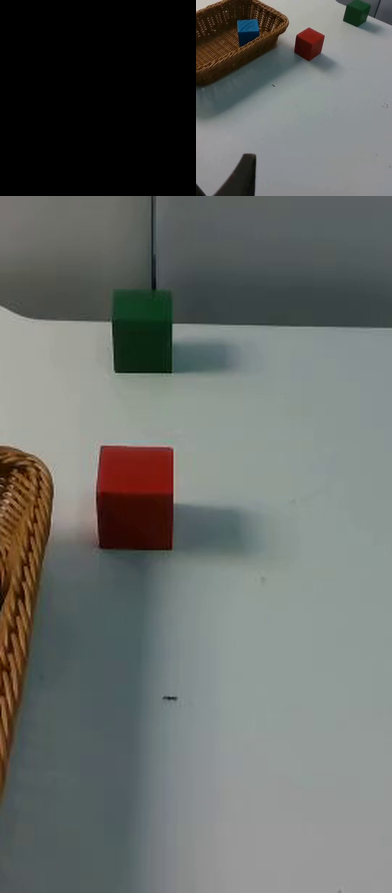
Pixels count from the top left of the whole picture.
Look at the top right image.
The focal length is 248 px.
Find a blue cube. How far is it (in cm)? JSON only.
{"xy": [248, 32], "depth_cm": 57.6}
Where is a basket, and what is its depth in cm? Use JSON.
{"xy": [238, 50], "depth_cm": 52.8}
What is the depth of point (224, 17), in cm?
67.3
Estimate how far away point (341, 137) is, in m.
0.463
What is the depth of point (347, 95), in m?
0.535
